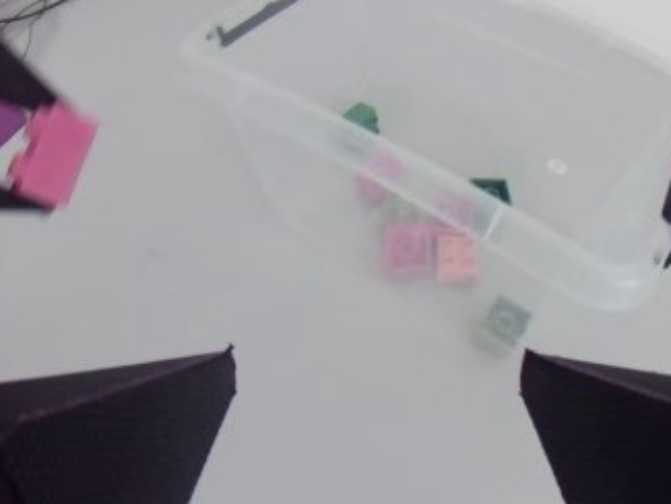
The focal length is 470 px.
Input: For point column 364, row 83 and point column 300, row 25, which is farther from the camera?
[A] point column 300, row 25
[B] point column 364, row 83
Output: B
Input: For point column 527, row 490 and point column 5, row 36, which is farther from the camera?
[A] point column 527, row 490
[B] point column 5, row 36
Output: B
Input: For point column 318, row 168 and point column 213, row 407, which is farther from the camera?
[A] point column 318, row 168
[B] point column 213, row 407
Output: A
Input: Range to point column 62, row 153?
[A] 286 mm
[B] 68 mm
[C] 33 mm
[D] 140 mm
Output: D
Input: how far point column 364, row 83 from point column 318, row 168
[A] 858 mm
[B] 189 mm
[C] 313 mm
[D] 518 mm
Output: B
